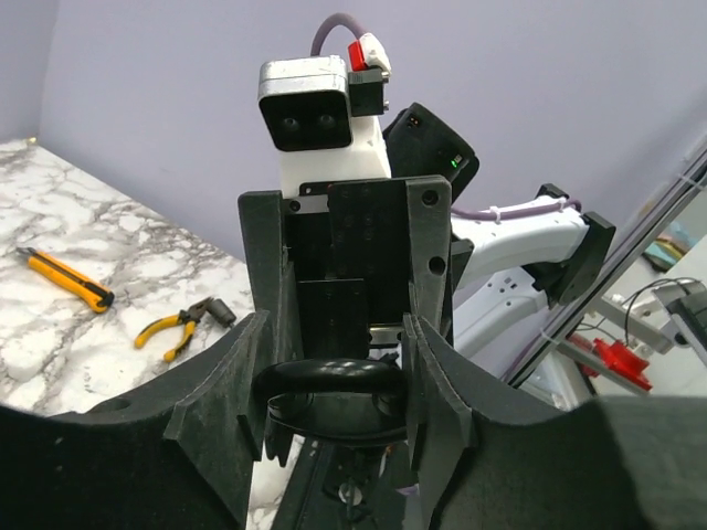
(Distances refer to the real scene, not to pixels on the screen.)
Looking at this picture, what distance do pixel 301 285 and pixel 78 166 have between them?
2.739 ft

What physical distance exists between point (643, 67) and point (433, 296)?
0.66 m

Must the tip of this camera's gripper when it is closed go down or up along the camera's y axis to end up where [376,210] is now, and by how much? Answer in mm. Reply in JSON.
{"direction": "up", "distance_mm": 50}

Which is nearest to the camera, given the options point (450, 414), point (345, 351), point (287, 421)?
point (450, 414)

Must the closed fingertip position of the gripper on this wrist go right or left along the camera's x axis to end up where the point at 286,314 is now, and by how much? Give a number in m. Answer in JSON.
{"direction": "left", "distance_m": 0.026}

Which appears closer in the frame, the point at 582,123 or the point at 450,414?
the point at 450,414

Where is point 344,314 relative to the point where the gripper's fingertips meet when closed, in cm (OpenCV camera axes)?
(0.0, 0.5, 8.9)

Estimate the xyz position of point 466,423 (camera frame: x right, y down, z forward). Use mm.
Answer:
(17, 24, 69)

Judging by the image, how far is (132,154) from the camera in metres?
0.83

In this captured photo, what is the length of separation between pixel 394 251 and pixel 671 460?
0.20 meters

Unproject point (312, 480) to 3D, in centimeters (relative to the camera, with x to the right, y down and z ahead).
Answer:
(-5.6, 25.9, 52.9)

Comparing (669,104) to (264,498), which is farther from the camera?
(669,104)

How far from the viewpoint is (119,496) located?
0.06 meters

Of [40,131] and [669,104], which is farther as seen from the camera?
[40,131]

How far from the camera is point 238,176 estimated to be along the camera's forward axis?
0.80m

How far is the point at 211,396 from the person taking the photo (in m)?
0.09

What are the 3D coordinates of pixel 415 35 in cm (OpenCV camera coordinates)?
(9.1, -36.4, 66.7)

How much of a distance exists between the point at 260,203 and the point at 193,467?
0.501ft

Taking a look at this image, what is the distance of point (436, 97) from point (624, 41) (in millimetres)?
275

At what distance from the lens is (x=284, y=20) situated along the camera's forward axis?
27.25 inches

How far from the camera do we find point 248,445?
11.7 cm

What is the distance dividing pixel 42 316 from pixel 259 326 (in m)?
0.54

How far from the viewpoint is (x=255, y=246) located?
21.2 centimetres

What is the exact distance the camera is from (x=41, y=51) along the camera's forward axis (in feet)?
2.49

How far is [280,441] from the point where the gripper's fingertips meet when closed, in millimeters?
60

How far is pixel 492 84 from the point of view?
26.49 inches

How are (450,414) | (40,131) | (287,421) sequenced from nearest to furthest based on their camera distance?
(450,414), (287,421), (40,131)
